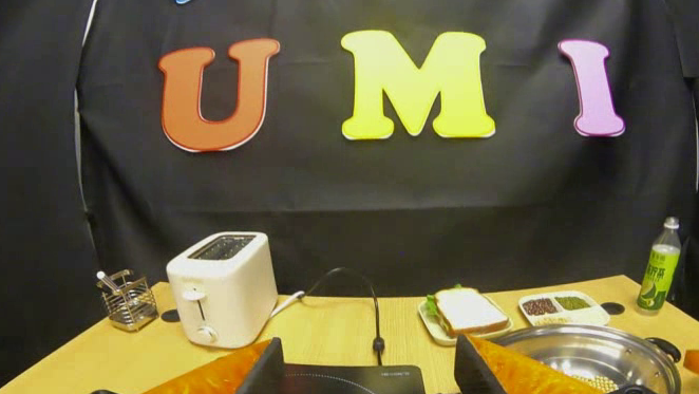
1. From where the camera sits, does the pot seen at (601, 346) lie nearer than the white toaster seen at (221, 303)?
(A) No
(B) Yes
B
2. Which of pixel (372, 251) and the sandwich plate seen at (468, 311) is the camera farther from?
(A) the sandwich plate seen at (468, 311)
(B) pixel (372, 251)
B
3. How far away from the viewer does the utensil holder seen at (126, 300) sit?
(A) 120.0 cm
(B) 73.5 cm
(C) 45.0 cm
C
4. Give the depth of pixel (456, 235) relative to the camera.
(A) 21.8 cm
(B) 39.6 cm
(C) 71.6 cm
C
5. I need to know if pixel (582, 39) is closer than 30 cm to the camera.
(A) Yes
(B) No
B
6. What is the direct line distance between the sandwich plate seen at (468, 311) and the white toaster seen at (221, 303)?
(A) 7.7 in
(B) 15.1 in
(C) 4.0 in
B
